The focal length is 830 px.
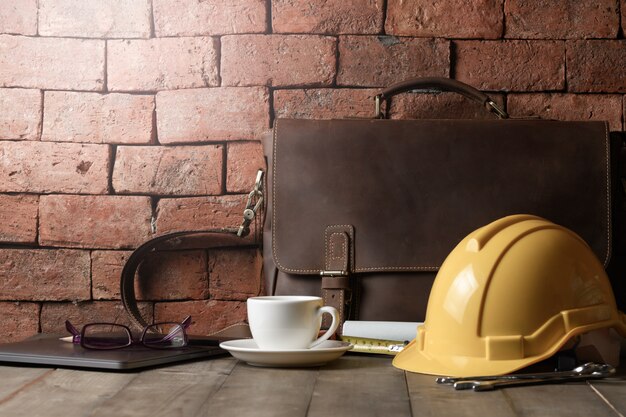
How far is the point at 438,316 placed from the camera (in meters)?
1.31

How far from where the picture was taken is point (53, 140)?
2.02 meters

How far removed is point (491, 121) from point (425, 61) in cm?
31

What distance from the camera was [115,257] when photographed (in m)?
2.00

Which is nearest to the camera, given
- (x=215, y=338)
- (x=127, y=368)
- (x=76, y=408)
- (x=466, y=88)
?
(x=76, y=408)

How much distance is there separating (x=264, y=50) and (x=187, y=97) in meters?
0.22

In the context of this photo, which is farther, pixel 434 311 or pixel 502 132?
pixel 502 132

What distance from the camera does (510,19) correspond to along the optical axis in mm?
1977

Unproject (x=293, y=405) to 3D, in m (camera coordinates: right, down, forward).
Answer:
(-0.02, 0.25, 1.05)

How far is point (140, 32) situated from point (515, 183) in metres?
0.97

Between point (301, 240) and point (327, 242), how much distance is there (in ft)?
0.18

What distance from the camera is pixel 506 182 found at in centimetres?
170

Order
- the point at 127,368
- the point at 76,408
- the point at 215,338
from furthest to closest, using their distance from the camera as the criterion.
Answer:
the point at 215,338
the point at 127,368
the point at 76,408

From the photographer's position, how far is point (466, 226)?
1.68 meters

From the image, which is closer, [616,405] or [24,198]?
[616,405]

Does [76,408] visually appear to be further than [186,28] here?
No

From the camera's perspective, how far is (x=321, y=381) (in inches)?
47.8

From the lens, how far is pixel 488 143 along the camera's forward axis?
5.63 ft

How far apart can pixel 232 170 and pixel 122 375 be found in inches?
32.5

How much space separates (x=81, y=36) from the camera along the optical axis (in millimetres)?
2033

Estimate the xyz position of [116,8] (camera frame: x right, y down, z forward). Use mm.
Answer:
(-477, -486, 2027)

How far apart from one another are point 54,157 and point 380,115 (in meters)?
0.80

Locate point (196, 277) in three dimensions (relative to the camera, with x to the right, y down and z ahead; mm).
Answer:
(-278, 164, 1988)
